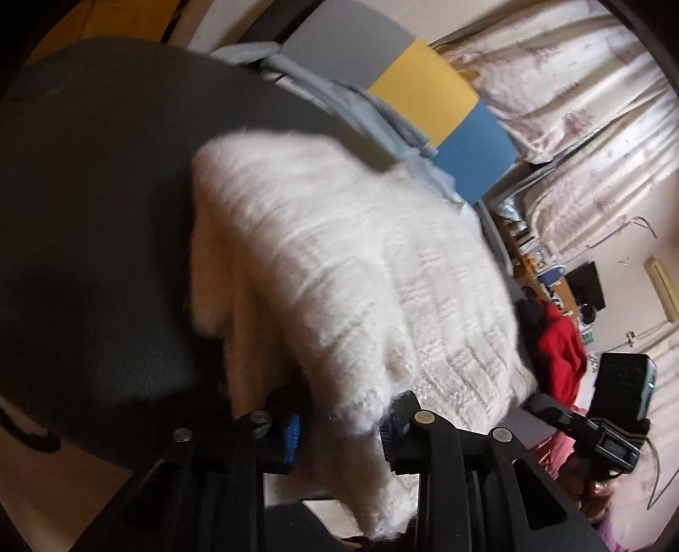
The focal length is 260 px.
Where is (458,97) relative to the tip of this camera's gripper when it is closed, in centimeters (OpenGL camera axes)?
(51.2, 88.1, -65.2)

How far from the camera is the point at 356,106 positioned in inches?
28.19

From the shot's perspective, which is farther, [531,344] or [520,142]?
[520,142]

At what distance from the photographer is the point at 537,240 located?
1.321 m

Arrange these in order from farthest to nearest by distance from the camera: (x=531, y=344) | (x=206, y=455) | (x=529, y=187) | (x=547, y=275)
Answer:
(x=547, y=275)
(x=529, y=187)
(x=531, y=344)
(x=206, y=455)

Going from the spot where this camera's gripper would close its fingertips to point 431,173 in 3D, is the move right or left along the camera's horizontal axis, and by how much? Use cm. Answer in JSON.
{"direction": "right", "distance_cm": 36.1}

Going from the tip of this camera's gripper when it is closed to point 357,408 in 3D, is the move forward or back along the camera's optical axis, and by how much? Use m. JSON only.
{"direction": "back", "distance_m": 0.042}

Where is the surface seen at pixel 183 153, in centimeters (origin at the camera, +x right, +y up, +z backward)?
(-15.6, 14.4, -20.1)

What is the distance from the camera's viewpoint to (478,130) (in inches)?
34.95

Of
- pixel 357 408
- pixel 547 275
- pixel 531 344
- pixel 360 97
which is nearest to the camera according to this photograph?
pixel 357 408

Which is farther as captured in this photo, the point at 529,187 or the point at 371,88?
the point at 529,187

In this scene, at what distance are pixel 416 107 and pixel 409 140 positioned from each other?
18.2cm

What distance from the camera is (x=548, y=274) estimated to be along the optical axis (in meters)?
1.662

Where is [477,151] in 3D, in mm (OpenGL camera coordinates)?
(649, 676, -958)

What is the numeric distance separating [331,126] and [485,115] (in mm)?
933

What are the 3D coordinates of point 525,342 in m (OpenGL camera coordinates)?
(0.515, -0.128, -0.581)

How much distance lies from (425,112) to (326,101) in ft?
1.484

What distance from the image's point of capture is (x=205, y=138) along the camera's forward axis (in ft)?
0.739

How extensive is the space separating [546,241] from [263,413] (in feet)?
6.627

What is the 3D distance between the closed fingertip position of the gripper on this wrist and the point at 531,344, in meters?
0.682

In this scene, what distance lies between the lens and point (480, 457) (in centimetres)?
6.5

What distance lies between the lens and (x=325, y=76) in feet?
2.436

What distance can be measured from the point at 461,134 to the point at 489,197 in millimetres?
631

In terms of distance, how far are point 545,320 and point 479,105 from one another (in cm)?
94.4

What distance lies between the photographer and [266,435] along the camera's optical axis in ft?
0.255

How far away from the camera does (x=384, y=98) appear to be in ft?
2.657
